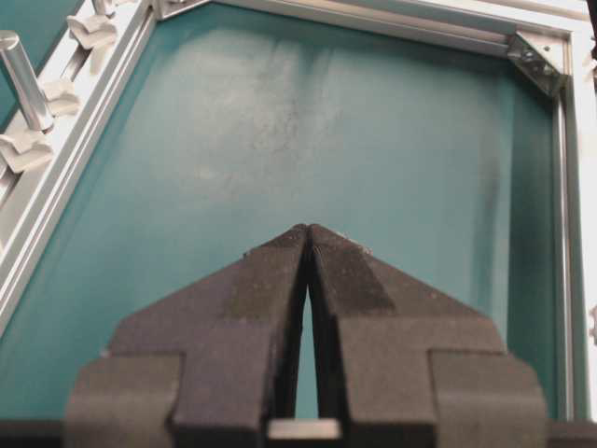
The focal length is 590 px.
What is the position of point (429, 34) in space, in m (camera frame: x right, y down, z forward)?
(0.085, -0.112, 0.358)

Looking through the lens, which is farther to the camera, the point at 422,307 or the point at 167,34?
the point at 167,34

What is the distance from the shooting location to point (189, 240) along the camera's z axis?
0.284 metres

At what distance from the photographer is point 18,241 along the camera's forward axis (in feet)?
0.834

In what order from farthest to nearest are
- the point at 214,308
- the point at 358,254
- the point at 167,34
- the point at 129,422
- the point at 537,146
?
the point at 167,34
the point at 537,146
the point at 358,254
the point at 214,308
the point at 129,422

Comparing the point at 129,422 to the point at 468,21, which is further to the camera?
the point at 468,21

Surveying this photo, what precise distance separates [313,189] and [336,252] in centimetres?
18.5

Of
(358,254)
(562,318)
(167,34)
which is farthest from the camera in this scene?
(167,34)

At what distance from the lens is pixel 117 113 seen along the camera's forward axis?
0.321 m

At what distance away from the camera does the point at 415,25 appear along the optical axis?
0.358 metres

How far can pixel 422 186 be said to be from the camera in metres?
0.310

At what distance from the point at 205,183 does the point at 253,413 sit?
0.243m

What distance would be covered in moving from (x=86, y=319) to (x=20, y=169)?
73 millimetres

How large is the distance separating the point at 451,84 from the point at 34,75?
0.743 ft

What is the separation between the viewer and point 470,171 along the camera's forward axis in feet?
1.040

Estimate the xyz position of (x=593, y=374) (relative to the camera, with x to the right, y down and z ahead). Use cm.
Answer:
(12.4, 6.3, 23.9)

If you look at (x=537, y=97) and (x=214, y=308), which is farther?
(x=537, y=97)

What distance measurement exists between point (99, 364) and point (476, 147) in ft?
0.950

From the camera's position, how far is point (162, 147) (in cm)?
31.2

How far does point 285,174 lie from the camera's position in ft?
1.011

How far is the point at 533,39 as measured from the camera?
0.337 m

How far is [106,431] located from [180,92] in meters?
0.286

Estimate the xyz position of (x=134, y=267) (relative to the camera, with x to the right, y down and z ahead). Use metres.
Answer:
(-0.071, 0.022, 0.275)
